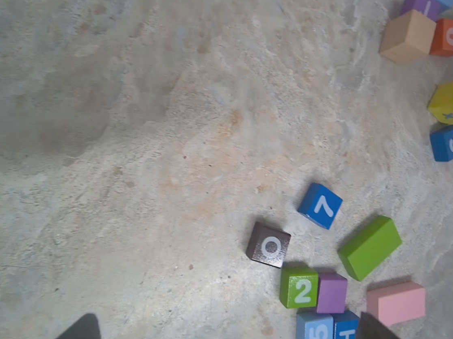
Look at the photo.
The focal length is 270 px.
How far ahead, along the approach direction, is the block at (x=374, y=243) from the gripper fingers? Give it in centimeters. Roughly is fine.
Roughly 14 centimeters.
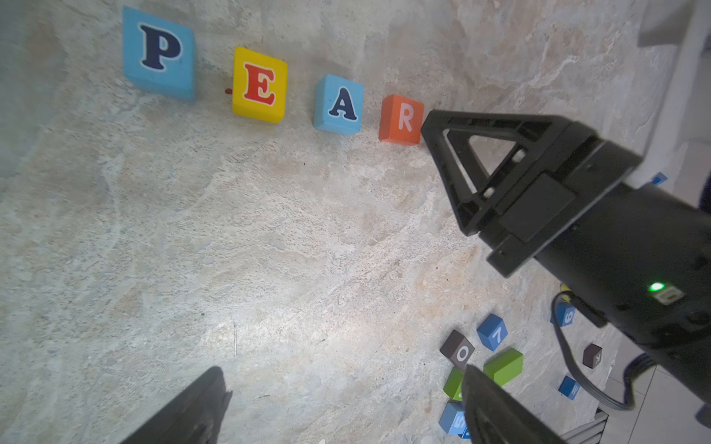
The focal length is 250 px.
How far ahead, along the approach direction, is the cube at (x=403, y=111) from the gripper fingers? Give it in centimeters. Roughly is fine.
Roughly 14 centimeters.
